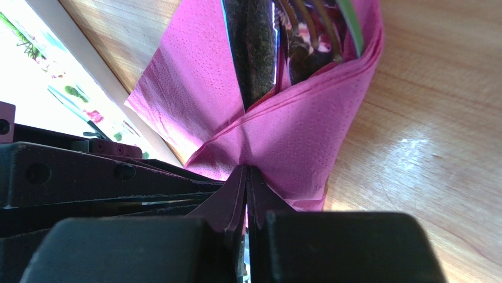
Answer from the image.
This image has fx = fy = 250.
Left or right of the claw is the magenta paper napkin at pixel (x=283, y=138)?

right

